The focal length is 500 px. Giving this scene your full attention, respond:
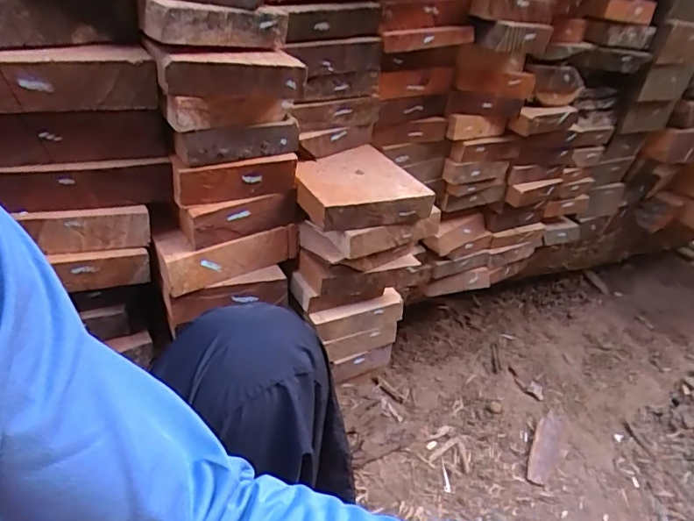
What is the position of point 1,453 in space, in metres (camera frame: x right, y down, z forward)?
(-0.144, 0.080, 0.210)

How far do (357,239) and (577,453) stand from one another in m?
0.68

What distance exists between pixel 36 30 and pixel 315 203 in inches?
10.72

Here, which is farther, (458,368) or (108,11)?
(458,368)

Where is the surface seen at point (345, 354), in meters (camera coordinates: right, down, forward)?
(-0.002, 0.114, 0.609)

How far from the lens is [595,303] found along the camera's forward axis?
4.080 feet

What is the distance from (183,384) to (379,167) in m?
0.33

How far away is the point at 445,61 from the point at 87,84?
0.40 metres

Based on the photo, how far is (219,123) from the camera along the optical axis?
454 millimetres

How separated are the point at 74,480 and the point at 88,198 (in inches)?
11.86

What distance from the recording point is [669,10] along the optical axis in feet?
2.48

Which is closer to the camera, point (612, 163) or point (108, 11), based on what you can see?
point (108, 11)

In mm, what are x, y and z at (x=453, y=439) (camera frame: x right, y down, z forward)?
(185, 312, 876)

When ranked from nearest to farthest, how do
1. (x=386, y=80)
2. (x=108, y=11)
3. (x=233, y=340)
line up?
(x=233, y=340), (x=108, y=11), (x=386, y=80)

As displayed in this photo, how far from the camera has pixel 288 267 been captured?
58.3cm

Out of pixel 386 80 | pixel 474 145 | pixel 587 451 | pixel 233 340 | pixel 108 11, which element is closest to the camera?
pixel 233 340

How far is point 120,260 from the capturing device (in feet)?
1.62

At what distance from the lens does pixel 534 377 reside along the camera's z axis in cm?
103.5

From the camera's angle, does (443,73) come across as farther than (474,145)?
No

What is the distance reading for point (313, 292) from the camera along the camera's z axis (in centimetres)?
57.0

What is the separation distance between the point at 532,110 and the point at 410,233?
1.164ft

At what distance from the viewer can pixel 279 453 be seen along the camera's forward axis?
338 millimetres

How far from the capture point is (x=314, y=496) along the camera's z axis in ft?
0.99
